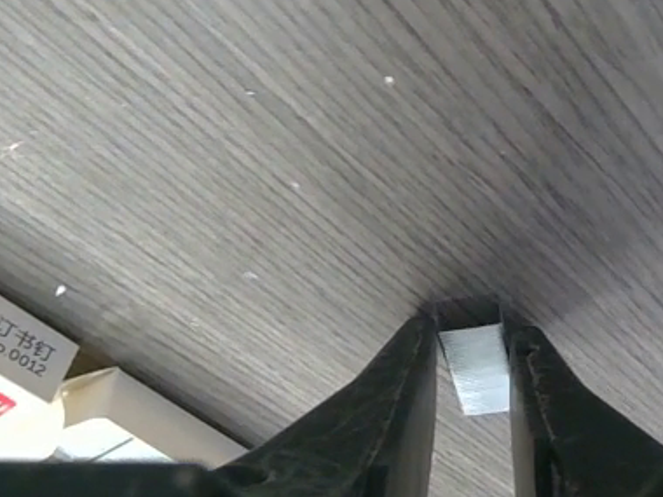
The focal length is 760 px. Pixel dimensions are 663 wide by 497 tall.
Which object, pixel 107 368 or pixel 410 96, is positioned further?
pixel 107 368

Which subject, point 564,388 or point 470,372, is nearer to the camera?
point 564,388

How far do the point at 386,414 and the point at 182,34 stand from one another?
6.2 cm

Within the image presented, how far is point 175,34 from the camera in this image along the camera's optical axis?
11.4cm

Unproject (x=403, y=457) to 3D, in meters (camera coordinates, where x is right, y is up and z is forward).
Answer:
(0.009, -0.025, 0.090)

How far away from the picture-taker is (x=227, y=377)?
16.8 centimetres

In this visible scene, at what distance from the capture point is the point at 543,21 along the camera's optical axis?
0.104 metres

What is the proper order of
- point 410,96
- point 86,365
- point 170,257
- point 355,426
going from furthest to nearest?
point 86,365 > point 170,257 > point 410,96 > point 355,426

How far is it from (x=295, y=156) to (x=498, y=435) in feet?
0.283

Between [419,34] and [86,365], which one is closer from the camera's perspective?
[419,34]

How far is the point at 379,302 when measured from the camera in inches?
5.76

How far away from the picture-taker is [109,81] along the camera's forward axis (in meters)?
0.121

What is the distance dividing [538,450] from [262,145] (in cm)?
6.9

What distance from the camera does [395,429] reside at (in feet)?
0.285

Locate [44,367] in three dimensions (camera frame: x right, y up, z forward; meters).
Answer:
(-0.053, -0.022, 0.155)

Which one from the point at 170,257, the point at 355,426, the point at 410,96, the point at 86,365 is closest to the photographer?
the point at 355,426

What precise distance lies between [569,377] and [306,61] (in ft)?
0.196

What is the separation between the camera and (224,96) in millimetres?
120

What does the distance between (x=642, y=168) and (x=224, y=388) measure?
0.100 metres

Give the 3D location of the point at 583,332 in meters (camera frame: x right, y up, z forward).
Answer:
(0.050, -0.017, 0.145)

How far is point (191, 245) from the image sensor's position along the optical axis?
142mm

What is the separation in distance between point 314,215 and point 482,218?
29mm

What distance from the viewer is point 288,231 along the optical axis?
0.450 feet
